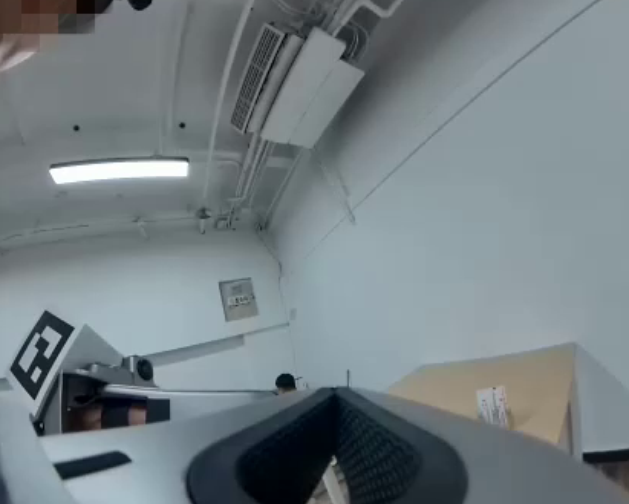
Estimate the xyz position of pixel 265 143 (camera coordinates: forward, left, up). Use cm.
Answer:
(223.7, 49.7, 109.4)

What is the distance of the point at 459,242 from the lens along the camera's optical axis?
117.3 centimetres

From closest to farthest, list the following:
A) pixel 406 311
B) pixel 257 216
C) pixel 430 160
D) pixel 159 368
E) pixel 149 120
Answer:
1. pixel 430 160
2. pixel 406 311
3. pixel 149 120
4. pixel 159 368
5. pixel 257 216

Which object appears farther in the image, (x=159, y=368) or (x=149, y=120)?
(x=159, y=368)

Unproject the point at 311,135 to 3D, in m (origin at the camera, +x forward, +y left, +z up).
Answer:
(1.954, 0.037, 1.025)

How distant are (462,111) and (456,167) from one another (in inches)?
13.21

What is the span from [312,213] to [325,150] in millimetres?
655

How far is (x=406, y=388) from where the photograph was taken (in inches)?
41.69

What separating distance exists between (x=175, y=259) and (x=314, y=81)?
2572 mm

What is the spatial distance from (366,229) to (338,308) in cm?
85.4

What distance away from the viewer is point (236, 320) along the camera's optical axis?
2.83 metres

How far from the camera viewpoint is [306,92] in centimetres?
155.5

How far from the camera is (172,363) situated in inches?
91.86

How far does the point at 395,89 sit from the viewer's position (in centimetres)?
144.4

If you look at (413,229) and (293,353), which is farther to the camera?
(293,353)

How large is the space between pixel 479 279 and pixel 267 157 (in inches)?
89.42

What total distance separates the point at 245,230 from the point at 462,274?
2975mm

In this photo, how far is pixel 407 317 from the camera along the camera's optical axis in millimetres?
1511

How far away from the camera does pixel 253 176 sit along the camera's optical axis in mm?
2602

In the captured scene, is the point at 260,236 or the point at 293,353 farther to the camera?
the point at 260,236

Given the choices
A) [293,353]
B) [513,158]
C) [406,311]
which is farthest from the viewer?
[293,353]

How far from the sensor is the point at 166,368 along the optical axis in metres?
2.28

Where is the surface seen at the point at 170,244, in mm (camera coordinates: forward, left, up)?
(2848, 1910, 133)
